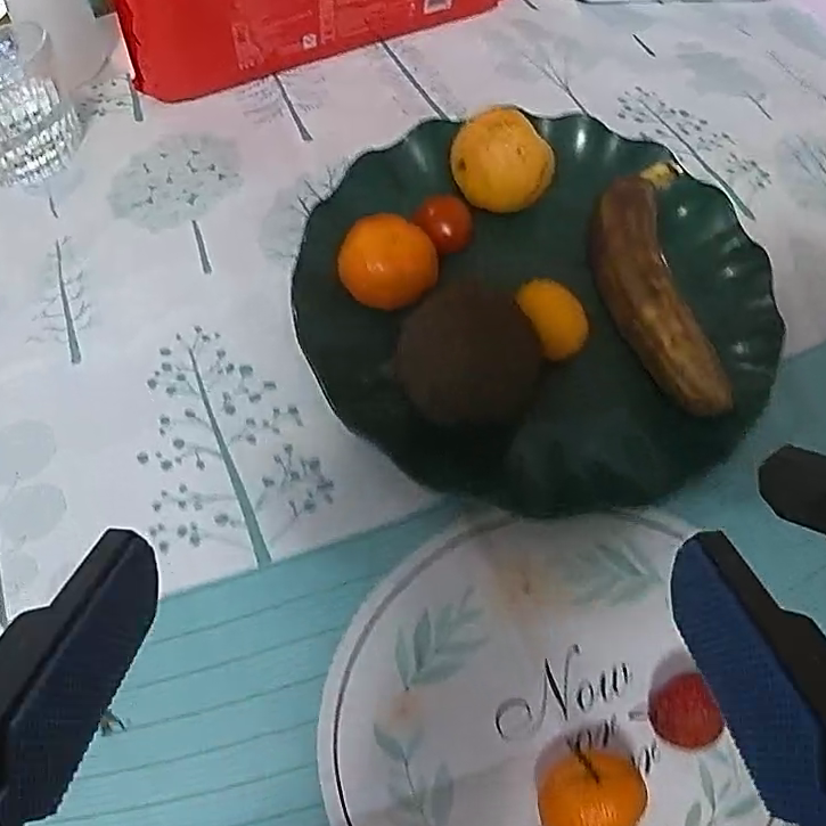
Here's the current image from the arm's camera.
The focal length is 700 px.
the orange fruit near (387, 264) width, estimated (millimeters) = 47
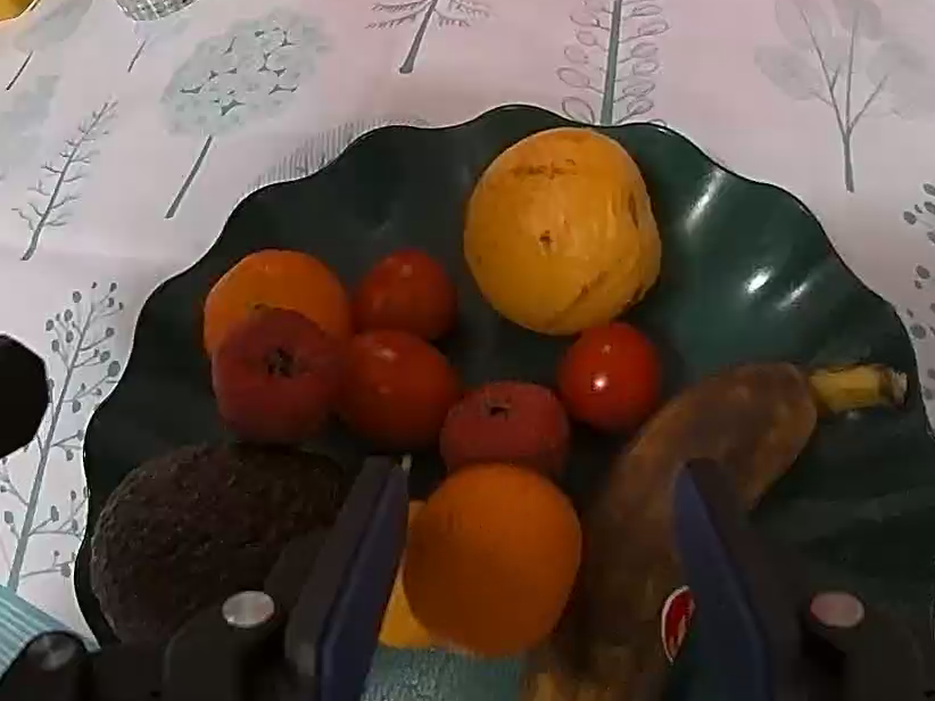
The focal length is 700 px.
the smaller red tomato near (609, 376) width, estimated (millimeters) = 27
